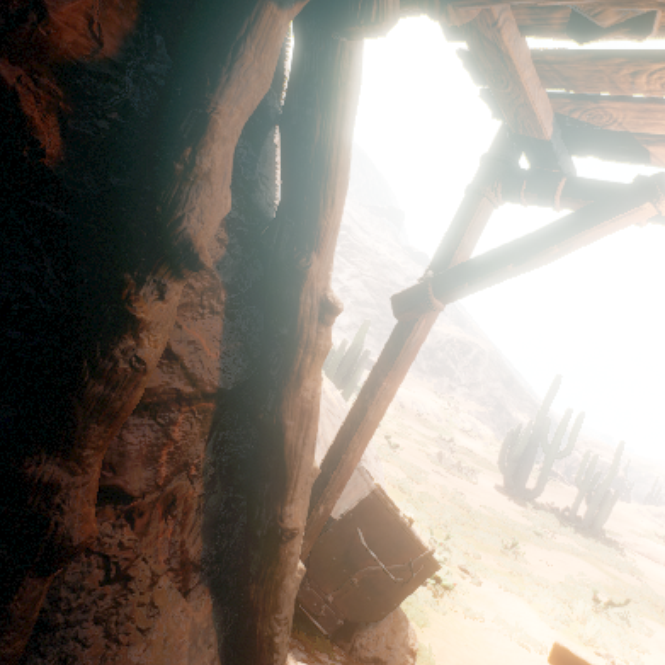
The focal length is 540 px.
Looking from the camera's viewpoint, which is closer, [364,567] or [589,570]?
[364,567]

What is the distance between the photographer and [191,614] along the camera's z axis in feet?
11.1

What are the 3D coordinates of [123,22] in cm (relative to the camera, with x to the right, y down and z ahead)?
(-79, -119, 219)

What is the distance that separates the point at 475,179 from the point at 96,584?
3916 mm

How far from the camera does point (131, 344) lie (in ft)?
7.61

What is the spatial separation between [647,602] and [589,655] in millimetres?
6288

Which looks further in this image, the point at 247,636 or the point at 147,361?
the point at 247,636

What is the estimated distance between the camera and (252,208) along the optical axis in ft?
10.2

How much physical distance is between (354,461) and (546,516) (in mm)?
18273

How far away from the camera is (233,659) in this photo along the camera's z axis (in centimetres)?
398

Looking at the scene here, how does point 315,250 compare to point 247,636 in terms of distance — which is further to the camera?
point 247,636

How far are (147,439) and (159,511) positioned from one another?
0.48m

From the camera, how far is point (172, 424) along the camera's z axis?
3002 millimetres

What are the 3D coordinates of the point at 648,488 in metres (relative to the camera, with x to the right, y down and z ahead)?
(37.14, 18.39, 60.58)

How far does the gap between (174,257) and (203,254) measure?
0.12 meters

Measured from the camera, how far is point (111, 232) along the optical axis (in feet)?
7.61

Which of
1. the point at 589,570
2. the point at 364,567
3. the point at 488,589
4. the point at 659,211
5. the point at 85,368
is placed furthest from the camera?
the point at 589,570

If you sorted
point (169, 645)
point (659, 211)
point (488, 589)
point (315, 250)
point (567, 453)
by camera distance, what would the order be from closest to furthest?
point (315, 250)
point (169, 645)
point (659, 211)
point (488, 589)
point (567, 453)

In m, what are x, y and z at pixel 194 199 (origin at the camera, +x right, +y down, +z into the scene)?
(-0.57, -0.56, 2.36)

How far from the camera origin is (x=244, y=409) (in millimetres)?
3450

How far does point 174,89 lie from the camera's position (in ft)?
7.63

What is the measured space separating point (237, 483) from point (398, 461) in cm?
1323

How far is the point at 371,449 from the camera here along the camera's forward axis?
10.2 meters
